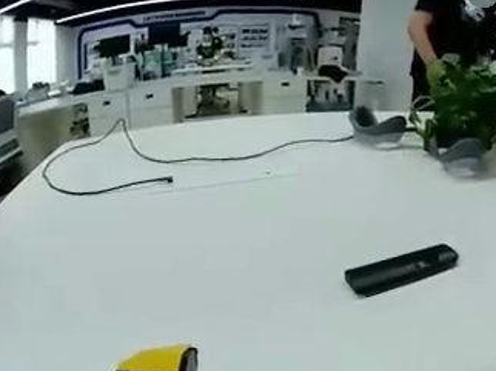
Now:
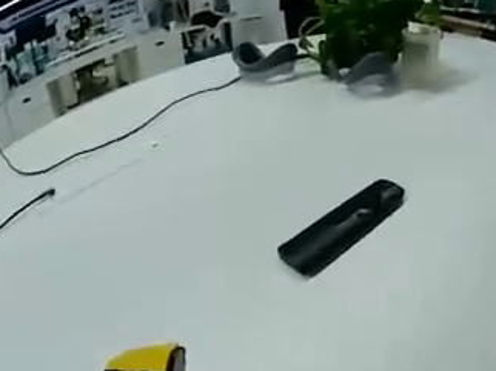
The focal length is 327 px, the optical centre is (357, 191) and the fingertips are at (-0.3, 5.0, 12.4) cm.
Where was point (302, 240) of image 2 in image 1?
[365, 271]
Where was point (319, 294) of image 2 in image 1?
[367, 317]
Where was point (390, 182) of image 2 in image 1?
[449, 248]
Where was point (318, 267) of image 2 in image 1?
[374, 291]
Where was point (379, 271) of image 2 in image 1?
[418, 309]
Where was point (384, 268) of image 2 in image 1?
[423, 308]
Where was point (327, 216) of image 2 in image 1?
[390, 260]
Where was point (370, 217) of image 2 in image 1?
[426, 269]
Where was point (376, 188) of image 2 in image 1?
[436, 250]
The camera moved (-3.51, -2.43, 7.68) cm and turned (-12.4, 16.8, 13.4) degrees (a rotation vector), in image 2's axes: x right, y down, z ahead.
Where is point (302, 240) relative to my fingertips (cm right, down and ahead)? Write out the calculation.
Same point in image 1: (365, 271)
Lens distortion: small
Corrected for the turn = (365, 271) rotated by (12.4, -16.8, -13.4) degrees = (279, 207)
Disparity in y = 207 − 240 = -33 px
Pixels from centre = 207 − 191 = 16 px
Depth = (focal length × move down − pixels from centre × move ahead) ÷ disparity = (327 × (-2.43) − 16 × 7.68) ÷ (-33) = (-794.61 − 122.88) ÷ (-33) = -917.49 ÷ (-33) = 27.8 cm
Right of the camera = (x − centre x) × depth ÷ focal length = (302 − 357) × 27.8 ÷ 327 = -4.7 cm
Down from the camera = (y − centre y) × depth ÷ focal length = (240 − 191) × 27.8 ÷ 327 = 4.2 cm
Offset = (right, down, depth) − fingertips = (-4.7, 4.2, 27.8) − (-0.3, 5.0, 12.4) = (-4.4, -0.8, 15.4) cm
Between the fingers? no
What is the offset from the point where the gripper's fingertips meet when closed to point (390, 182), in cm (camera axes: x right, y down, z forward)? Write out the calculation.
Same point in image 1: (449, 248)
Lens distortion: too large to triangulate
Estimated depth ≈ 35.9 cm
Right of the camera = (x − centre x) × depth ÷ focal length = (390 − 357) × 35.9 ÷ 327 = 3.6 cm
Down from the camera = (y − centre y) × depth ÷ focal length = (182 − 191) × 35.9 ÷ 327 = -1.0 cm
Offset = (right, down, depth) − fingertips = (3.6, -1.0, 35.9) − (-0.3, 5.0, 12.4) = (3.9, -6.0, 23.5) cm
Between the fingers? no
